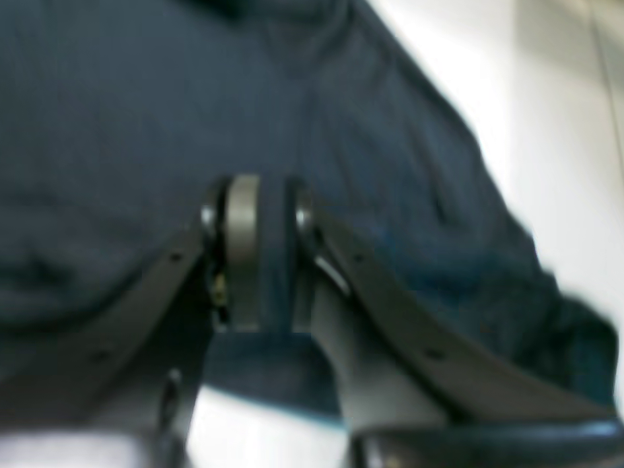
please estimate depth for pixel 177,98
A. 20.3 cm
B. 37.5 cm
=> A. 20.3 cm
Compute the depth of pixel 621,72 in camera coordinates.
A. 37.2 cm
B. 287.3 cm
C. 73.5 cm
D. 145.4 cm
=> A. 37.2 cm
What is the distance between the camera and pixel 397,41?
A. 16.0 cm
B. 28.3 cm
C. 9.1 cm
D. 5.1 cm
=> B. 28.3 cm
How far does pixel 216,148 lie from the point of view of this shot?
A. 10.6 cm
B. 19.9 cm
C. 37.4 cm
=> B. 19.9 cm
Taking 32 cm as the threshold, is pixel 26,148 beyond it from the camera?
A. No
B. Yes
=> A. No
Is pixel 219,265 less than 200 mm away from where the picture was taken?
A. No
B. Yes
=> B. Yes
